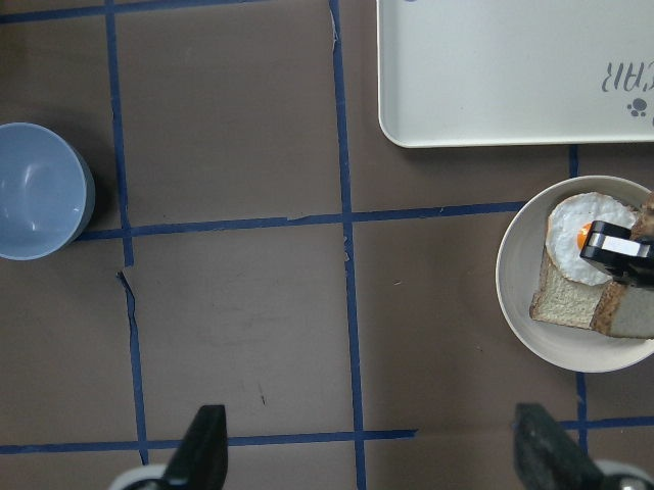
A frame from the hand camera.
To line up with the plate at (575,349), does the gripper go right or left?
right
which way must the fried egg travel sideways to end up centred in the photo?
left
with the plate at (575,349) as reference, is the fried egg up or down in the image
up
